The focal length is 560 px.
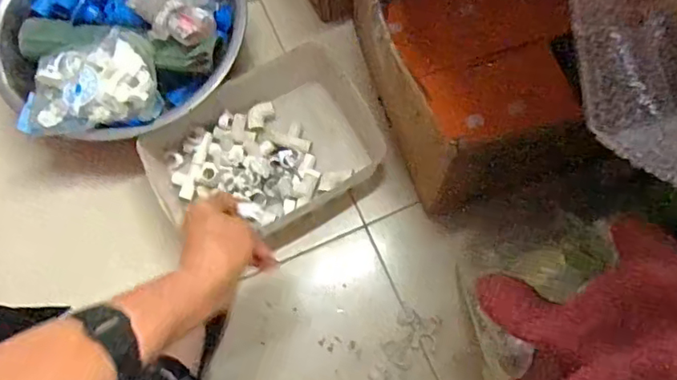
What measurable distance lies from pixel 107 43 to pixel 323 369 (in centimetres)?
50.3

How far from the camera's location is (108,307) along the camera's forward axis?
0.362 m

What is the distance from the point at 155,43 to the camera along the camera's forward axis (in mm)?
747

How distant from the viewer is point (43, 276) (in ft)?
2.595

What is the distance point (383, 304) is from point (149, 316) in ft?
1.379

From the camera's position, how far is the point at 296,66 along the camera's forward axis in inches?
32.25

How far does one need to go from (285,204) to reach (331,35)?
25.6 centimetres

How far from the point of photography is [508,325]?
417 mm

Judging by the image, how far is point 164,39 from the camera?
0.737 m

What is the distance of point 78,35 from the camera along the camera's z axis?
79.5 cm

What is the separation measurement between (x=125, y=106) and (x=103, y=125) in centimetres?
4.0

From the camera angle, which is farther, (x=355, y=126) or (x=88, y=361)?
(x=355, y=126)

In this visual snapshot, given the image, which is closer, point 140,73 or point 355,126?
point 140,73

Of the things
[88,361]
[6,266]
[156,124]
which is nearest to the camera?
[88,361]

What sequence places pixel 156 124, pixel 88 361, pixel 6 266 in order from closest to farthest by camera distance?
pixel 88 361, pixel 156 124, pixel 6 266

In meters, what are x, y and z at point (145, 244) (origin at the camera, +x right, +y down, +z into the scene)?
(-0.275, 0.077, 0.804)

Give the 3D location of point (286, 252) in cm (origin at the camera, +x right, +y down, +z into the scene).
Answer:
(-7.0, 8.4, 76.0)

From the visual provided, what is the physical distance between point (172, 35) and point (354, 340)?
1.505ft

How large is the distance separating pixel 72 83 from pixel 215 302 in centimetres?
43.6

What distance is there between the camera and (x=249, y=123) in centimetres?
79.8

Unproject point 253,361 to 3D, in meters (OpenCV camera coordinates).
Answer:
(-0.110, 0.223, 0.730)

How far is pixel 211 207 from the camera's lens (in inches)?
18.77

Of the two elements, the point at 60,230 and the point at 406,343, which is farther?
the point at 60,230
